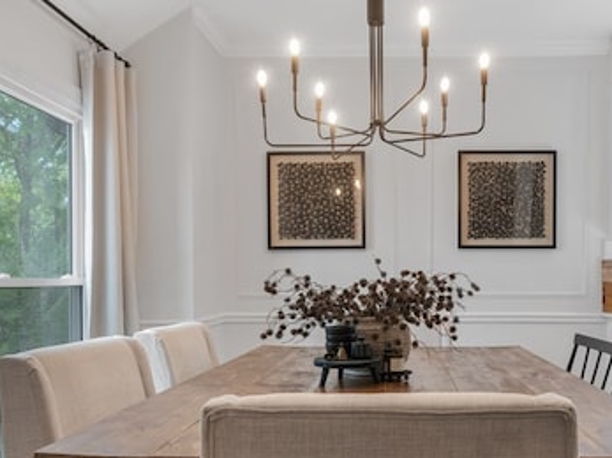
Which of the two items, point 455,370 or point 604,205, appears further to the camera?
point 604,205

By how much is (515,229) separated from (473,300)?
1.76 ft

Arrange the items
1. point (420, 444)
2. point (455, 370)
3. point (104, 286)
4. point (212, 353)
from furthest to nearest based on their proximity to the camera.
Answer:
1. point (104, 286)
2. point (212, 353)
3. point (455, 370)
4. point (420, 444)

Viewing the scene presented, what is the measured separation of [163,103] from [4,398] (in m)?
2.43

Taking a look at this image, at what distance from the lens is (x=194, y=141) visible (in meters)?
3.84

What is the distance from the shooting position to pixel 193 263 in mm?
3726

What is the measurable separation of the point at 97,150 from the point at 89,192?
0.22m

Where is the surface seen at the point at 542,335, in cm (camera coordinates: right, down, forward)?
(153, 69, 402)

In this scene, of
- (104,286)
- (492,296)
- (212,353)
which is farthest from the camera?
(492,296)

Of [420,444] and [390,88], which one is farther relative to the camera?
[390,88]

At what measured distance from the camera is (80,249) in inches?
138

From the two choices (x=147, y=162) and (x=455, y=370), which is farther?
(x=147, y=162)

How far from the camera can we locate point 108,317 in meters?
3.45

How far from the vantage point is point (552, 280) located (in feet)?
13.2

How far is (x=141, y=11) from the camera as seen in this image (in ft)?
11.8

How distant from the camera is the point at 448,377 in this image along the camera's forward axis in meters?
2.07

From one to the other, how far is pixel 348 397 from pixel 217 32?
3.55m

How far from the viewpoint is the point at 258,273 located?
4317 millimetres

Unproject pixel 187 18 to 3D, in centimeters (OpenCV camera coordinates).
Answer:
(-65, -120, 381)

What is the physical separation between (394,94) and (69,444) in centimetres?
331

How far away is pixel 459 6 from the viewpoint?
360cm

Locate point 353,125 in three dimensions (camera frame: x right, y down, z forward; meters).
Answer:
(0.32, -0.68, 4.27)

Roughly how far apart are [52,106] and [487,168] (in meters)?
2.51
